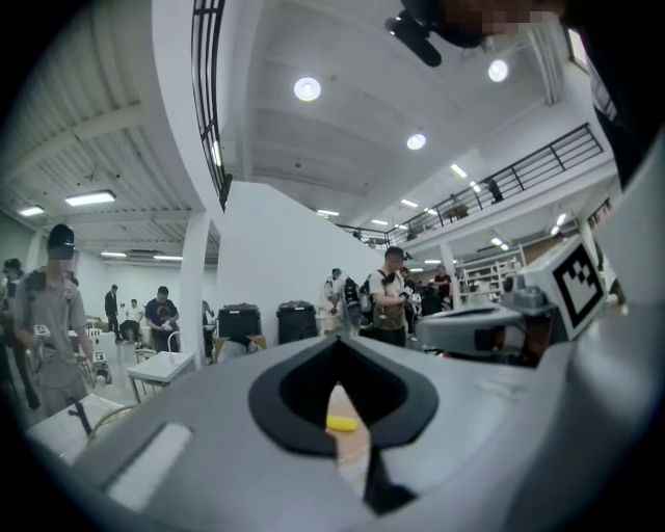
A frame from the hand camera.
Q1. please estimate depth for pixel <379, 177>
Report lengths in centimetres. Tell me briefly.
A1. The camera is separated from pixel <379, 177> by 616 centimeters.

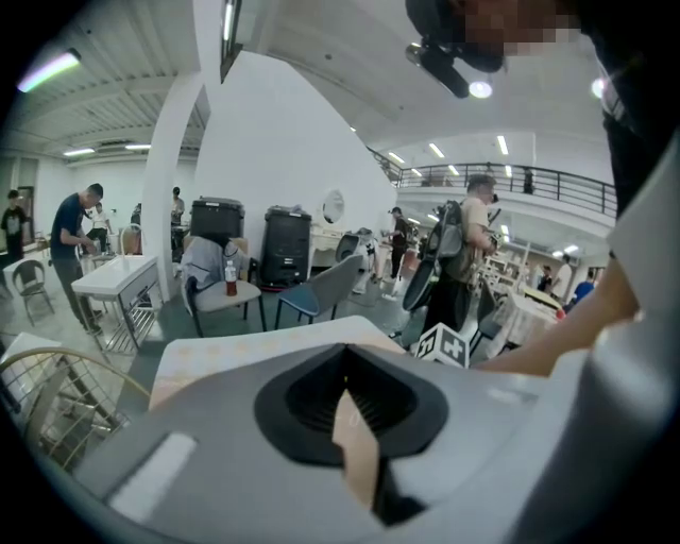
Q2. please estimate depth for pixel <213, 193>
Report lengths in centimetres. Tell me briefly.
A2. The camera is separated from pixel <213, 193> by 172 centimeters.

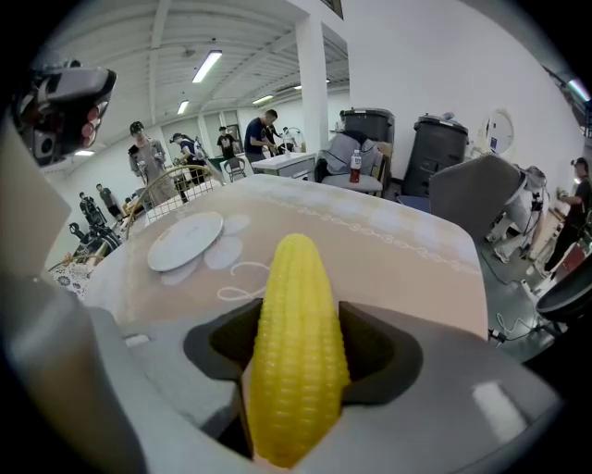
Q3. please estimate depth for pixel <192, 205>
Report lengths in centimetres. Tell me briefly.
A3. The camera is separated from pixel <192, 205> by 33 centimeters.

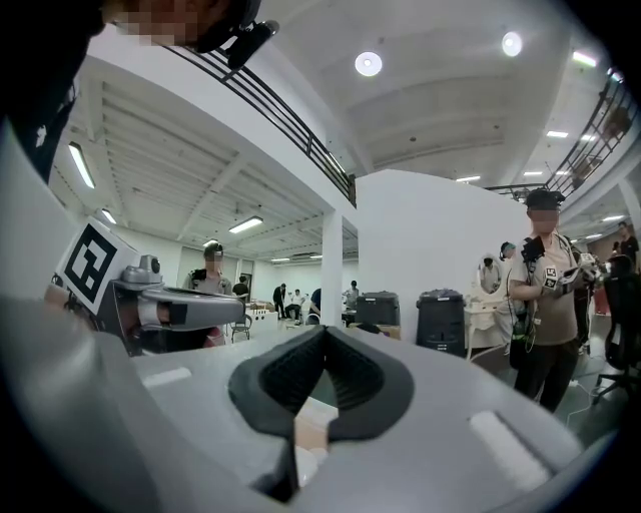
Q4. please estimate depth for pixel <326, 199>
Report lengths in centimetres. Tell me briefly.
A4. The camera is separated from pixel <326, 199> by 208 centimeters.

